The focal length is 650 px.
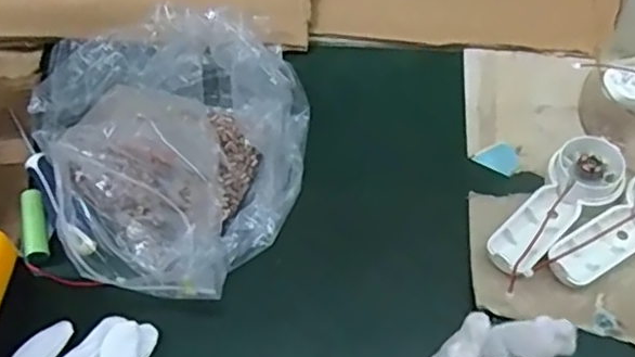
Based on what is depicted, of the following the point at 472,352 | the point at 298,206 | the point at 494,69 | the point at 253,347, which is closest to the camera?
the point at 472,352

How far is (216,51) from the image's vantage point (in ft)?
1.549

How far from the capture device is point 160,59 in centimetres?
48.7

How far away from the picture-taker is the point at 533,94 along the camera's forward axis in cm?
47.7

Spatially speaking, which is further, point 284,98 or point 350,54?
point 350,54

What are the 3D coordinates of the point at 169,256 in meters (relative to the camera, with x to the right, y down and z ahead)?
(-0.091, 0.048, 0.406)

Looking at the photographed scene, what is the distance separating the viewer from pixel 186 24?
0.467 metres

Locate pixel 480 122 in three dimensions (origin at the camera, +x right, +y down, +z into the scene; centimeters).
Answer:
(11.8, -4.1, 46.6)

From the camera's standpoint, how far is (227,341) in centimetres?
38.6

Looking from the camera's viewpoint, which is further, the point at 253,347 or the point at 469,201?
the point at 469,201

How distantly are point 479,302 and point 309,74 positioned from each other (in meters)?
0.219

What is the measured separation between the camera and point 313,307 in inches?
15.40

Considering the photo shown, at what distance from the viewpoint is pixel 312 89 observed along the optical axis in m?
0.485

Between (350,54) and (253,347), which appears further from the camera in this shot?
(350,54)

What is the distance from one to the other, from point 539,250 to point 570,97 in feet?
0.462

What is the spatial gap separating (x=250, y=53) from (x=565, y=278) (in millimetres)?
251

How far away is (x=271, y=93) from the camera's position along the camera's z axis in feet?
1.466

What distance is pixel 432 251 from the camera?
40.4cm

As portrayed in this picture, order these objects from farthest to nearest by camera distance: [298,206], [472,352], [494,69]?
[494,69]
[298,206]
[472,352]

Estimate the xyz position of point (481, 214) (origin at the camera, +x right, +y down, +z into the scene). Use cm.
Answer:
(10.7, 2.3, 42.1)

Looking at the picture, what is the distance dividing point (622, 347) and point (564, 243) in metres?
0.067

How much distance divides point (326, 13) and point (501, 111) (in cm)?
16.6

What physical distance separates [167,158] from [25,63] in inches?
6.85
